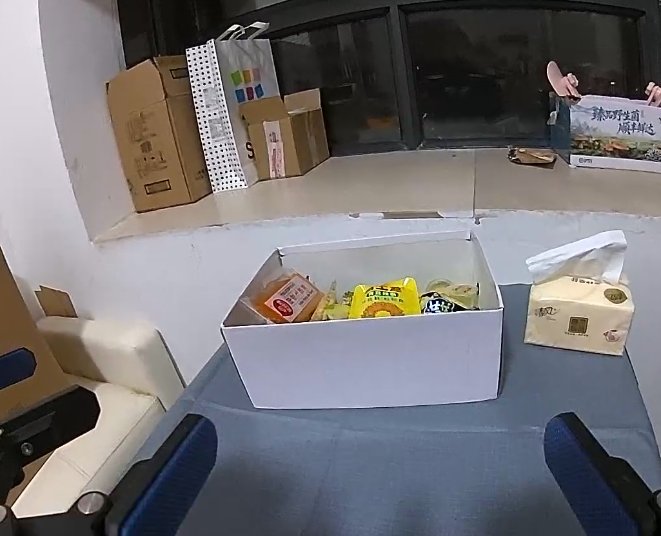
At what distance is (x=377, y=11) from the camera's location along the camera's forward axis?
3.032ft

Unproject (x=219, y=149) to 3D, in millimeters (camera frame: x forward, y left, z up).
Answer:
(955, 286, 302)

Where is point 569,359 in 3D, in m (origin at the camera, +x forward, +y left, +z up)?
(0.410, -0.289, -0.108)

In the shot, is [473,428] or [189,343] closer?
[473,428]

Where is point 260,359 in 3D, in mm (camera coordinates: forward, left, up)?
(412, 76, -96)

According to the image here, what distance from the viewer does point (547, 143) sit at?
0.93 metres

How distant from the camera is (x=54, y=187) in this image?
86.3 centimetres

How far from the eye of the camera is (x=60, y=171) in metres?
0.83

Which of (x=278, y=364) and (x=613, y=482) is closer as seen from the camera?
(x=613, y=482)

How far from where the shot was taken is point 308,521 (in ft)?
0.99

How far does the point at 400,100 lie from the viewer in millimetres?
1032

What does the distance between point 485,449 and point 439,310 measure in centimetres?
16.0

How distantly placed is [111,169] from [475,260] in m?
0.96

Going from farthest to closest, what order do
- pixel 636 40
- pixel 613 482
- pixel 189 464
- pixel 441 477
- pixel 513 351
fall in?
1. pixel 636 40
2. pixel 513 351
3. pixel 441 477
4. pixel 189 464
5. pixel 613 482

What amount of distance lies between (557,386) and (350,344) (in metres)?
0.24

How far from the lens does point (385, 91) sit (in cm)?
104.6

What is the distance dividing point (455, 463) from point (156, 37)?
1.42 m

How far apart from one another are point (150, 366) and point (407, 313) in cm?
75.6

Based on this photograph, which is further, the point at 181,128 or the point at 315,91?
the point at 315,91

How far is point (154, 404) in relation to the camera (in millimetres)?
925

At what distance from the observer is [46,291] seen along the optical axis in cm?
111.7

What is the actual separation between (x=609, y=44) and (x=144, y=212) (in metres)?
1.36

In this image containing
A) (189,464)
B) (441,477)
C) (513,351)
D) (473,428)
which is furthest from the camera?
(513,351)
